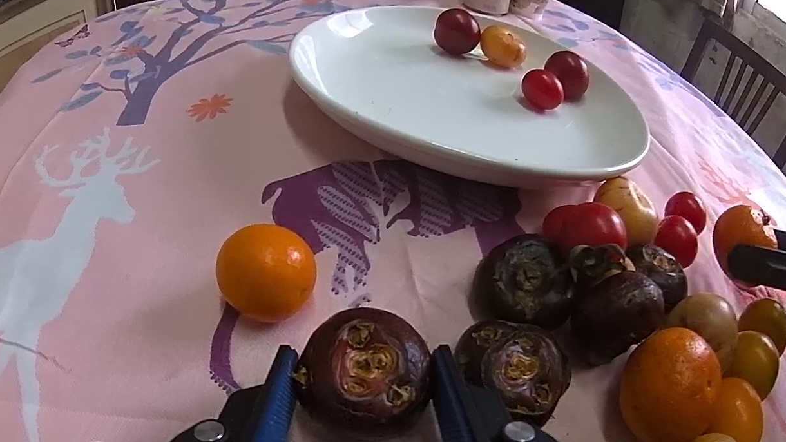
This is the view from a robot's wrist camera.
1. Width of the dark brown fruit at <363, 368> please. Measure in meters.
Roughly 0.038 meters.
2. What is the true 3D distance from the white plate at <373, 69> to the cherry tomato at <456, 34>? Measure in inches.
Around 3.3 inches.
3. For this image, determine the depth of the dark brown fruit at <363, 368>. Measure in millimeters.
109 millimeters.
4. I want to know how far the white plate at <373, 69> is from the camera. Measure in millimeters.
274 millimeters, roughly.
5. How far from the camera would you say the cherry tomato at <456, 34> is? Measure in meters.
The depth is 0.287 meters.
